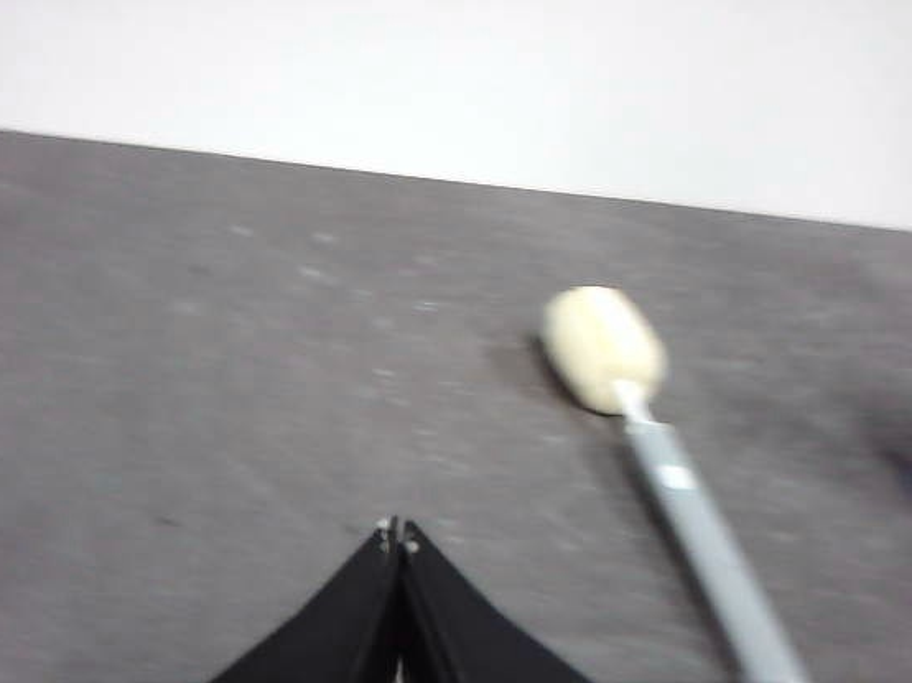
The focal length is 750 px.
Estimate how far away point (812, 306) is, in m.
0.633
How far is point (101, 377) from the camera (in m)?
0.365
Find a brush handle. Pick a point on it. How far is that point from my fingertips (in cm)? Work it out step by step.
Where the fingertips would meet: pixel (397, 547), depth ≈ 13.3 cm
Brush handle: pixel (764, 650), depth ≈ 27.6 cm
Forward = object depth - fingertip depth = 27.6 - 13.3 = 14.3 cm
Right of the fingertips ≈ 13.5 cm
Down from the fingertips ≈ 6.7 cm
Straight-line distance = √(forward² + right² + down²) = √(14.3² + 13.5² + 6.7²) = 20.8 cm
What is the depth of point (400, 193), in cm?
69.9
